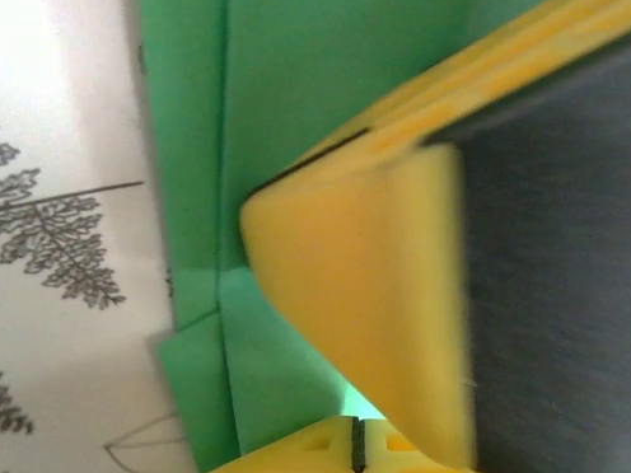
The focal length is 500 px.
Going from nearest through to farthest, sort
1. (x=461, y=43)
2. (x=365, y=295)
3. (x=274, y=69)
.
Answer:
(x=365, y=295) < (x=274, y=69) < (x=461, y=43)

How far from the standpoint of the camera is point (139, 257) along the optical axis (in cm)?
6.8

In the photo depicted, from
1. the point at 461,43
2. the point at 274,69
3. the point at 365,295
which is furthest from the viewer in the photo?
the point at 461,43

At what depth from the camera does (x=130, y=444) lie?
7.4cm

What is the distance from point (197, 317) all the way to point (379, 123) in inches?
1.53

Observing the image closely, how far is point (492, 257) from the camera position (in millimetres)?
40

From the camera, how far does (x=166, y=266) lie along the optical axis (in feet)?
0.233

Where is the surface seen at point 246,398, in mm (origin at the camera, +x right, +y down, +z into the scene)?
(-12, 27, 83)

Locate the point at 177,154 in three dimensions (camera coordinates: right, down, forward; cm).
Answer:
(-1.8, -1.1, 6.7)

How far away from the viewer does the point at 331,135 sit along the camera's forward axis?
8.0cm

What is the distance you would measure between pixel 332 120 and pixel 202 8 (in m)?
0.026

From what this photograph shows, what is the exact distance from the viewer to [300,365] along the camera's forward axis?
0.289 ft

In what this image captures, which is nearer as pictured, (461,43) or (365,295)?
(365,295)

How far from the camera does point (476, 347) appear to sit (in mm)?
44

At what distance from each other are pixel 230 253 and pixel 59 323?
0.024m

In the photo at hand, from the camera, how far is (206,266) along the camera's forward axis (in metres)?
0.074

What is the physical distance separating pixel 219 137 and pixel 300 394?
0.155 ft

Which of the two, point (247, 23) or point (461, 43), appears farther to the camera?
point (461, 43)

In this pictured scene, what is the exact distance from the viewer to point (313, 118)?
0.079 metres

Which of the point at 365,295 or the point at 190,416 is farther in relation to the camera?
the point at 190,416

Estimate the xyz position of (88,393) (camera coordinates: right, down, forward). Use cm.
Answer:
(-3.1, 2.2, 6.8)

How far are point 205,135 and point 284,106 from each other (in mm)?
13

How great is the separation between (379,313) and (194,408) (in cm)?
4.3
